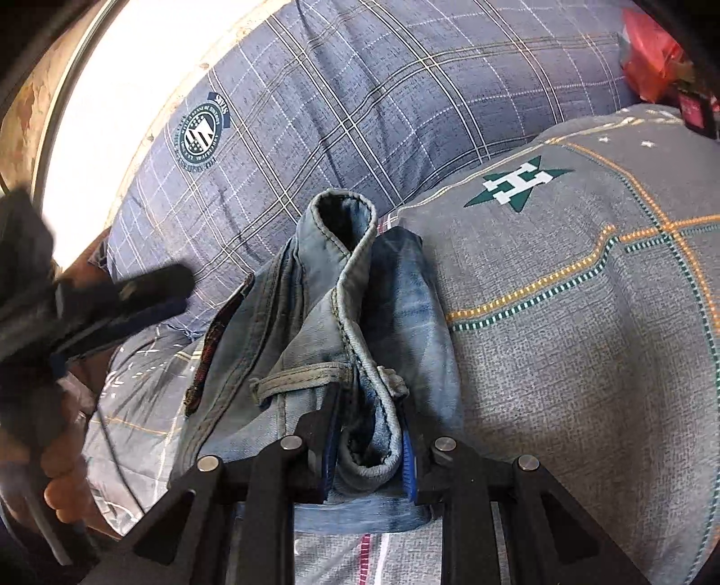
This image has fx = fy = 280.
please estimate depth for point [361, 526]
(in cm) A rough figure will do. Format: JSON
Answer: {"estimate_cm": 10}
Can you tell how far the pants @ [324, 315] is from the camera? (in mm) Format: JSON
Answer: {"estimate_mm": 144}
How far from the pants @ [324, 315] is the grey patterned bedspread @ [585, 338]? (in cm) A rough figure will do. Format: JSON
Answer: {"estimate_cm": 13}
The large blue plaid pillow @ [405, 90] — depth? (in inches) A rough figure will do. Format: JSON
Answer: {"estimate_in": 11}
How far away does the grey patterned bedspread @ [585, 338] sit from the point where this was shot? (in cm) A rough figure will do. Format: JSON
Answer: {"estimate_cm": 10}
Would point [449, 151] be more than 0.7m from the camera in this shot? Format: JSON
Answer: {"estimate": false}
